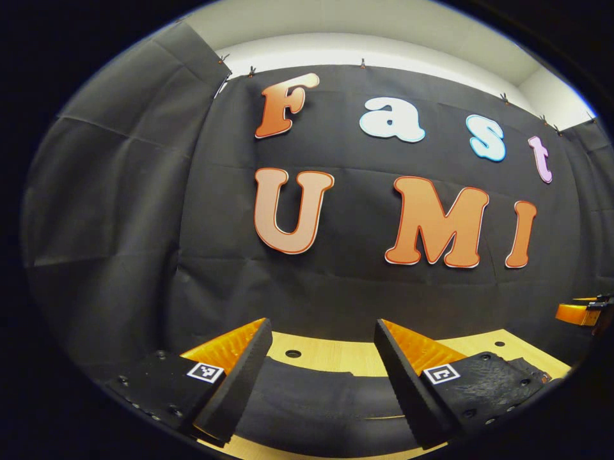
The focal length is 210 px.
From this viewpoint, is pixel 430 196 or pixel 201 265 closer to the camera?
pixel 430 196

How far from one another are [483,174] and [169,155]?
3.924ft

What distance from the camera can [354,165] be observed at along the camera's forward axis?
63.8 cm

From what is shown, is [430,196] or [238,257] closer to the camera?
[430,196]

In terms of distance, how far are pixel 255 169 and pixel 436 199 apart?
66.7 cm

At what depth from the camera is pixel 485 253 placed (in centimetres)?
55.0

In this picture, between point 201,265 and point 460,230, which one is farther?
point 201,265

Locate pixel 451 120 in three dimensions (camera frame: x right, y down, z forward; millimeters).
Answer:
(548, -497, 535)

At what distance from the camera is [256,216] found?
737 mm

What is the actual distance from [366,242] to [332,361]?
0.53 m

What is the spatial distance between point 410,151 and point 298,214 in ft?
1.53

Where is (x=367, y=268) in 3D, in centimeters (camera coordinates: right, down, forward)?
(20.5, 14.7, 66.3)

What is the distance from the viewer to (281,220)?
717 mm

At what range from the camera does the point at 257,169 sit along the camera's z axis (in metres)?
0.72

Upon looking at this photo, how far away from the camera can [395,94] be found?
573 mm

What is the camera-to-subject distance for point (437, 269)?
24.08 inches

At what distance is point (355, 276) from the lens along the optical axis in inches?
26.68

